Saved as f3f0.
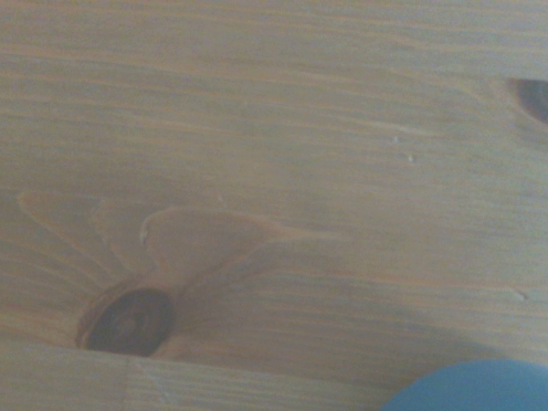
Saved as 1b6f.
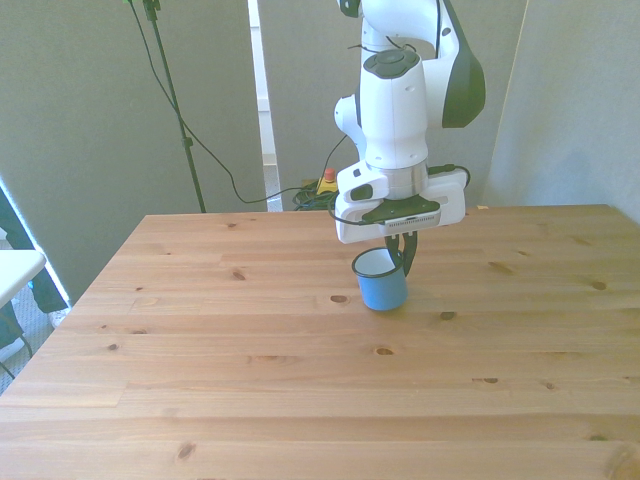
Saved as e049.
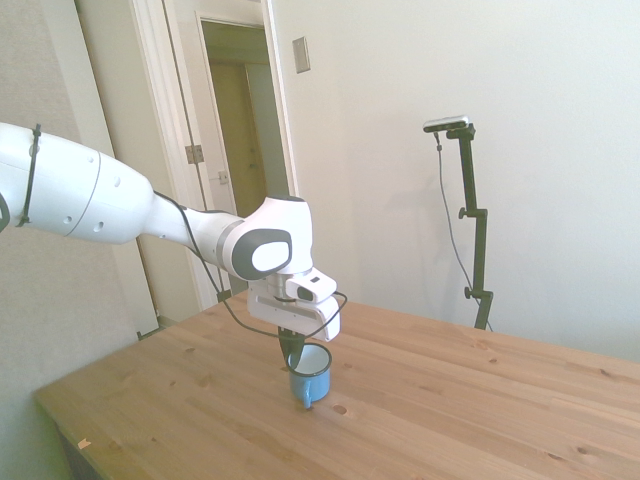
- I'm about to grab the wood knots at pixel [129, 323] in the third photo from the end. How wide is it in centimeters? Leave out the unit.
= 2.2
